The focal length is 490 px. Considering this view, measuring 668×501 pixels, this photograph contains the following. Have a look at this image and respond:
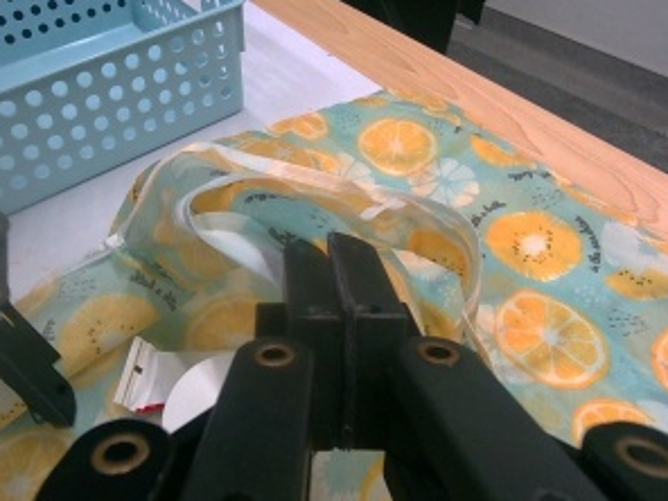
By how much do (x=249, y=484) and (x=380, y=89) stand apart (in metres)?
0.370

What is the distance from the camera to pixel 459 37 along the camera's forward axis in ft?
5.659

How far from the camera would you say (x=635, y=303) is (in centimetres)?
25.5

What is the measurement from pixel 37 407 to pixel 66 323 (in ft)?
0.191

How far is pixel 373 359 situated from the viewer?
8.0 cm

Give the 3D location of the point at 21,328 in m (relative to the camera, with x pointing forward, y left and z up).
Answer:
(0.149, 0.102, -0.025)

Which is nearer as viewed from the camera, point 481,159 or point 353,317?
point 353,317

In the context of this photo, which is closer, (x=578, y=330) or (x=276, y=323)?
(x=276, y=323)

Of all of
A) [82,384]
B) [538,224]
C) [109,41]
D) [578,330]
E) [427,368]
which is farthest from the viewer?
[109,41]

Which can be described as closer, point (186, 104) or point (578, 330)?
point (578, 330)

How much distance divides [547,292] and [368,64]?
27.1cm

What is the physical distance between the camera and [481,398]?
0.211 ft

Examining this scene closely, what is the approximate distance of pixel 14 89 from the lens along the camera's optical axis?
9.44 inches

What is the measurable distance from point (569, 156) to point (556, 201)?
0.301ft

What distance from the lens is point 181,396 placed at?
0.204 meters

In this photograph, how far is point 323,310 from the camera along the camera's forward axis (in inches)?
3.26

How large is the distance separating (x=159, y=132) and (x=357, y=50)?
221 millimetres

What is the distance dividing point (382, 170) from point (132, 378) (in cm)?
19.5

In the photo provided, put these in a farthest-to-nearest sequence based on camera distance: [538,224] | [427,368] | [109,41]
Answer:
[109,41]
[538,224]
[427,368]

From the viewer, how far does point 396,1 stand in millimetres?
1357

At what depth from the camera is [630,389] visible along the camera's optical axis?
0.227m

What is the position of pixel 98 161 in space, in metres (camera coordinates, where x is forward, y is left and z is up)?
(0.303, 0.153, 0.058)

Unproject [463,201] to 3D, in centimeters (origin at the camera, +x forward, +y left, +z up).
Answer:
(30.0, -7.6, 2.9)
